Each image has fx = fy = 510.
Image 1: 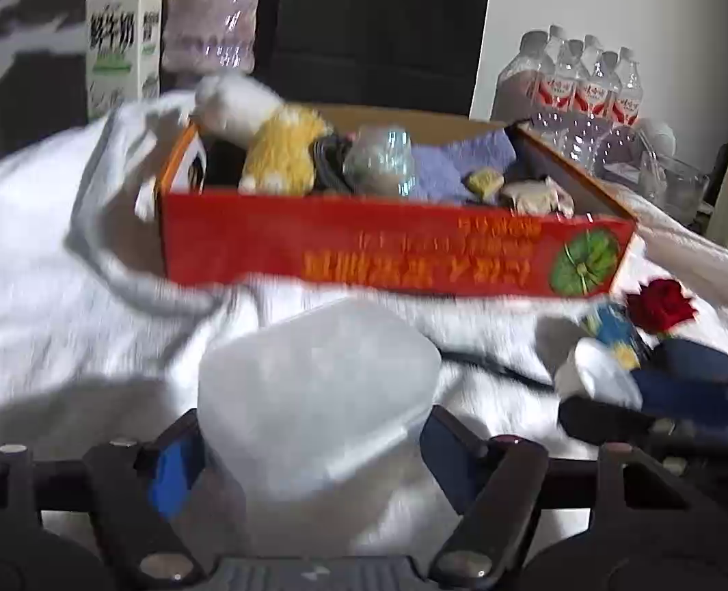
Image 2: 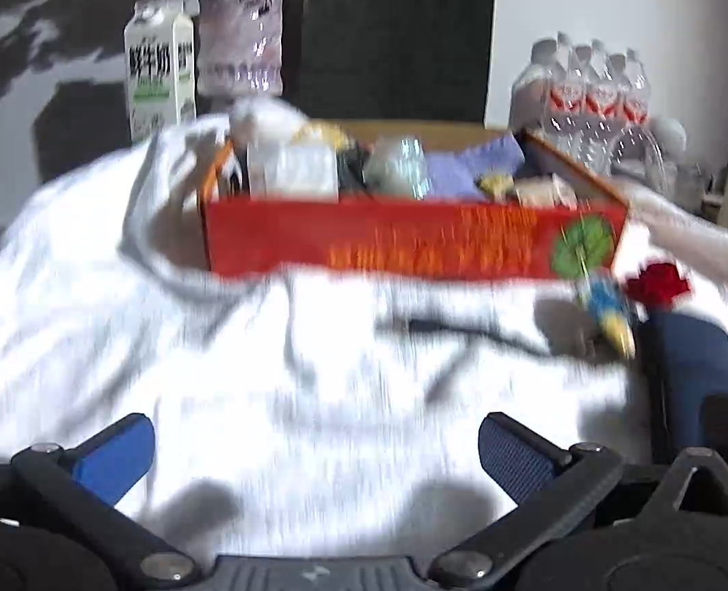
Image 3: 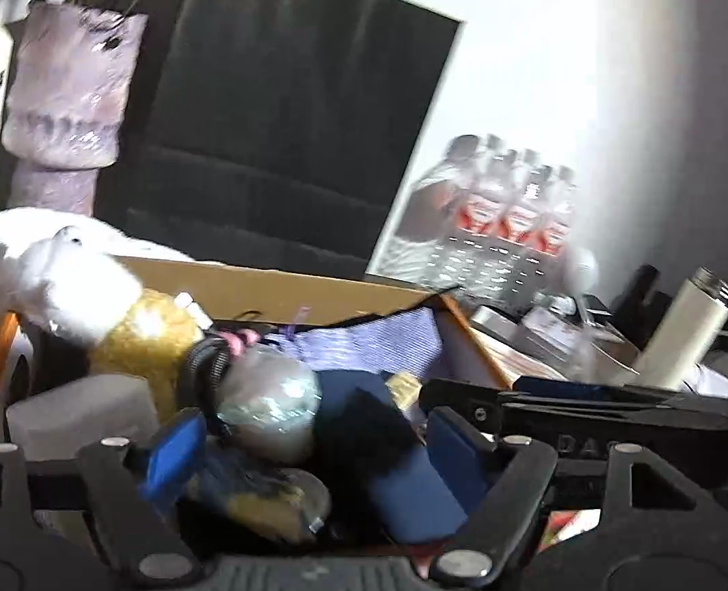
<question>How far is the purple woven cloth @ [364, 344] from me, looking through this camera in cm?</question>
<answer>37.9 centimetres</answer>
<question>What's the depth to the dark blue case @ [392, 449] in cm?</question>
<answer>27.4 centimetres</answer>
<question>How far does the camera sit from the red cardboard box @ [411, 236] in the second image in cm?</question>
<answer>34.5 centimetres</answer>
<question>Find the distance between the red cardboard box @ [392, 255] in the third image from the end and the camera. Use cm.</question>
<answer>30.6 centimetres</answer>
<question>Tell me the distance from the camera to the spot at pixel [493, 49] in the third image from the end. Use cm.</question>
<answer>65.6 centimetres</answer>
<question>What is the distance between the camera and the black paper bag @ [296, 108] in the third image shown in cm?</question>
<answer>43.2 centimetres</answer>
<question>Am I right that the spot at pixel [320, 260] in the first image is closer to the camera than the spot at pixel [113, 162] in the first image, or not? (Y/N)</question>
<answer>Y</answer>
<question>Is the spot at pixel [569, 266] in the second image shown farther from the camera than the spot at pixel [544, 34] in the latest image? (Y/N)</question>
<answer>N</answer>
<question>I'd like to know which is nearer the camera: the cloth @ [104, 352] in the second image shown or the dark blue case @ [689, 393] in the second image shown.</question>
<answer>the dark blue case</answer>
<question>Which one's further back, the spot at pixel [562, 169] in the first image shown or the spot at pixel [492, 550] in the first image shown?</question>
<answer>the spot at pixel [562, 169] in the first image shown</answer>
